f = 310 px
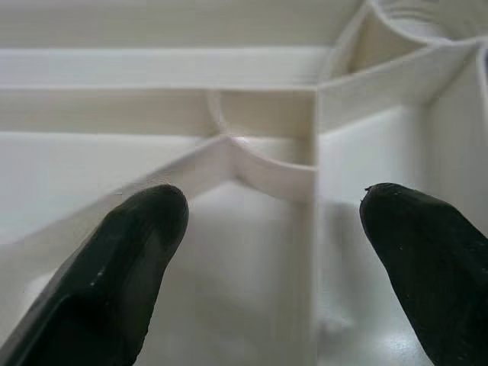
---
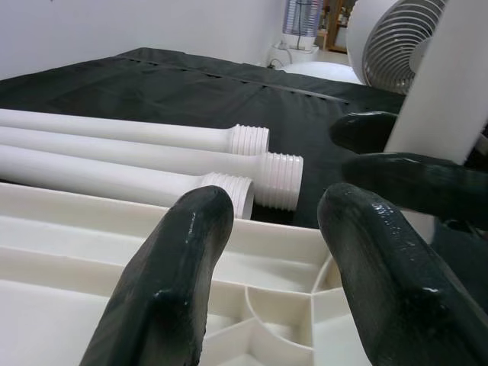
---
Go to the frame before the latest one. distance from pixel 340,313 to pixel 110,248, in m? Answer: roughly 0.073 metres
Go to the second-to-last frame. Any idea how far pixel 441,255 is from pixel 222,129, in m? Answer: roughly 0.082 metres
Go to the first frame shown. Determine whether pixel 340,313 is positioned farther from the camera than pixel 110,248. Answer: yep
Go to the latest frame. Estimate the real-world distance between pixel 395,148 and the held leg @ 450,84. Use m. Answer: roughly 0.037 metres
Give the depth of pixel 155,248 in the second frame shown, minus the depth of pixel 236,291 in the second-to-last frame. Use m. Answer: -0.046 metres
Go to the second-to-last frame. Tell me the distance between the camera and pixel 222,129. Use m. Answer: roughly 0.117 metres
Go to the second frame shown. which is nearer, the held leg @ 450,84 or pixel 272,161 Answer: the held leg @ 450,84
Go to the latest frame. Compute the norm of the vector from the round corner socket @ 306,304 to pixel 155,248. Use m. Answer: roughly 0.119 metres
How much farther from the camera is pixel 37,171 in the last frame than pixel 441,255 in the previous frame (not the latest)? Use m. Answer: 0.185 metres
